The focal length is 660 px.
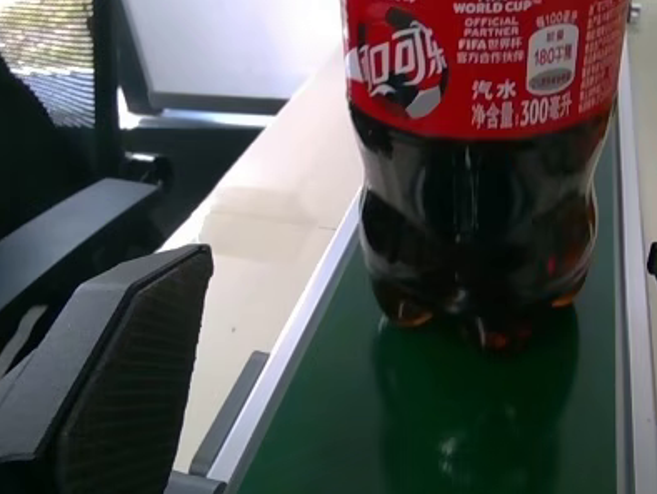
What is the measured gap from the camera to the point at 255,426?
0.159 metres

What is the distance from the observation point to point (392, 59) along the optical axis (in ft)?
0.438

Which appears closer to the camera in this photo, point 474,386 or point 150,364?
point 150,364

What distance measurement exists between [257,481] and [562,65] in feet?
0.356

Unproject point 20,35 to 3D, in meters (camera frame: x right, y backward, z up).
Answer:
(-0.347, -0.745, 0.239)

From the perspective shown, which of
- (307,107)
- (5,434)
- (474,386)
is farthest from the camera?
(307,107)

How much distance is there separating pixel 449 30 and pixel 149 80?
98.0cm

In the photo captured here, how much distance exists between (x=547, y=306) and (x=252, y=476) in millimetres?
81

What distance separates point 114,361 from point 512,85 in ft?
0.307

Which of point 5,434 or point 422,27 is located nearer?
point 5,434

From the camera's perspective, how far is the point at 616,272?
182 mm

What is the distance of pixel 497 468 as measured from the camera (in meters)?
0.141

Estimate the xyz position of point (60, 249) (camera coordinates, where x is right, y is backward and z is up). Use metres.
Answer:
(-0.230, -0.583, -0.002)

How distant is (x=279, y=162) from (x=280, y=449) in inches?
10.88

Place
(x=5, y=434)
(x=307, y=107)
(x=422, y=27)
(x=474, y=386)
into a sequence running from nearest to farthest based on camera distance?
(x=5, y=434) → (x=422, y=27) → (x=474, y=386) → (x=307, y=107)

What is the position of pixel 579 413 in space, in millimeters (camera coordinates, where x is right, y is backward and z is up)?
(57, -148, -38)

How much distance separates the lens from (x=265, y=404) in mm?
165

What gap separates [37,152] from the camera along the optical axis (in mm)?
700

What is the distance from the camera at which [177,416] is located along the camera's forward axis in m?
0.087

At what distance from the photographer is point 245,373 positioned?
176 millimetres

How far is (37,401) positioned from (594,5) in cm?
11.5

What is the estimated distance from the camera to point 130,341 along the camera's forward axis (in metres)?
0.074

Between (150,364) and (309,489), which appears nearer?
(150,364)
